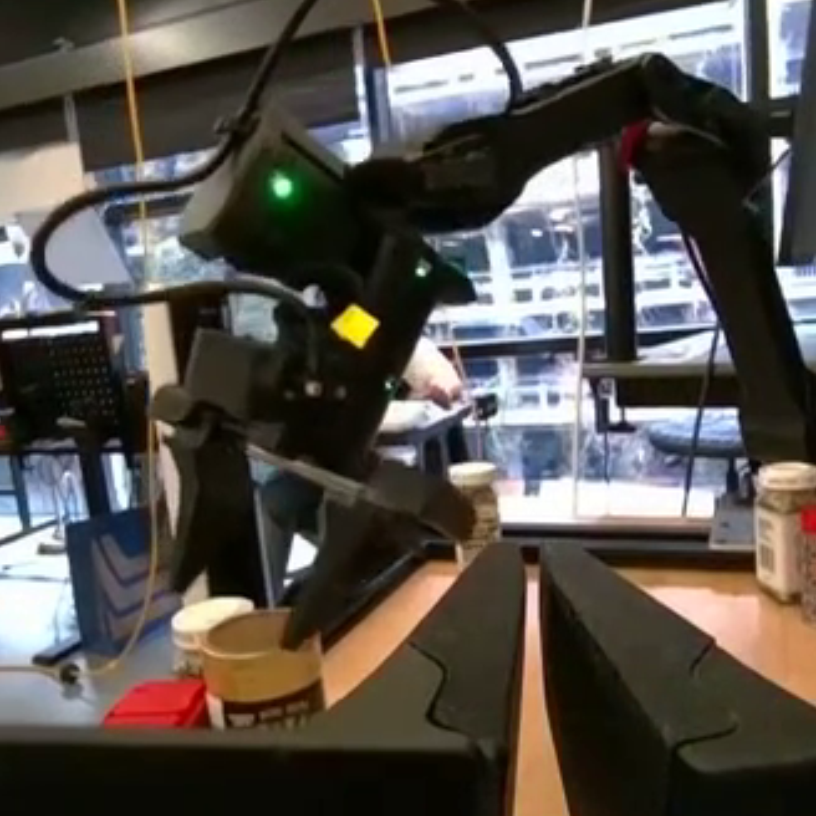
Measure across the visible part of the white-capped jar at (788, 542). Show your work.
Actual span ≈ 11.0 cm
Endpoints: (788, 463), (788, 600)
Span in the image = 600 - 463 = 137 px
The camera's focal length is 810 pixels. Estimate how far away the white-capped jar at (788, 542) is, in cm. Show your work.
Distance = focal length × actual span / span in the image = 810 × 11.0 / 137 = 65.0 cm
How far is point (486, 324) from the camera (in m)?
3.492
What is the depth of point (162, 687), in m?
0.421
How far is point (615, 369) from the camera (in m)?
1.159
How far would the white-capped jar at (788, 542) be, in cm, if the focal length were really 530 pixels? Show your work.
Distance = focal length × actual span / span in the image = 530 × 11.0 / 137 = 42.6 cm
